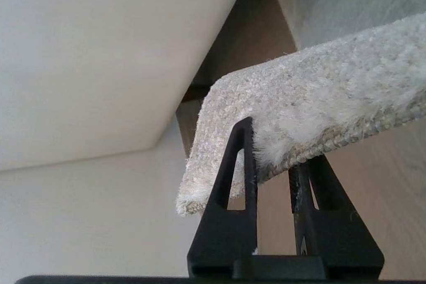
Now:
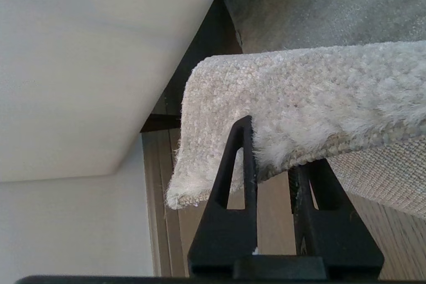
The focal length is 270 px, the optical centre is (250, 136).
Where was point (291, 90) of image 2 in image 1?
moved
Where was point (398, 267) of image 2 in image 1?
out of view
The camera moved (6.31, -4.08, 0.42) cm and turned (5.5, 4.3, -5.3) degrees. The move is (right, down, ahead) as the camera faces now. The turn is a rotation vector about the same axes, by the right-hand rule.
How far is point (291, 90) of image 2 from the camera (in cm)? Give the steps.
In image 1: it moved, so can't triangulate
Depth by eye ≈ 13.4 cm
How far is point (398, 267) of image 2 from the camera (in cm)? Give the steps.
In image 1: out of view, so can't triangulate
Depth by eye ≈ 29.4 cm
